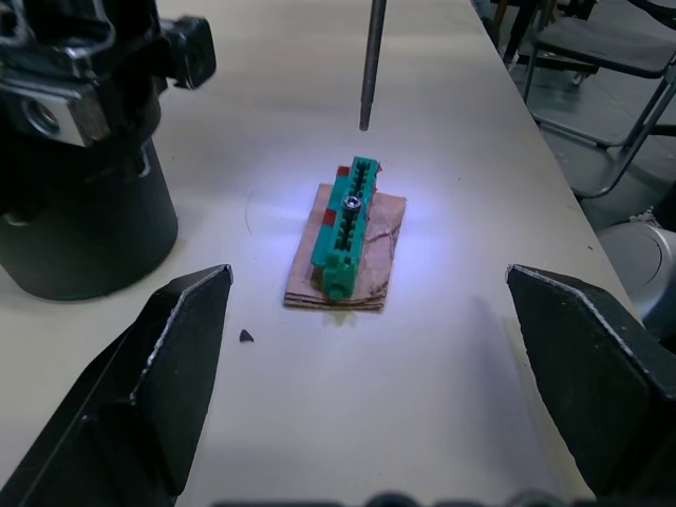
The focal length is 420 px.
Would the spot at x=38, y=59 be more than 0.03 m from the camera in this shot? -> yes
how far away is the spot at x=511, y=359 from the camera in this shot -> The spot at x=511, y=359 is at a depth of 0.107 m.
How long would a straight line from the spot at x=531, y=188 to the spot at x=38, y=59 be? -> The distance from the spot at x=531, y=188 to the spot at x=38, y=59 is 0.152 m.
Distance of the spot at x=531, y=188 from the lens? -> Measured from the camera, the spot at x=531, y=188 is 0.158 m away.
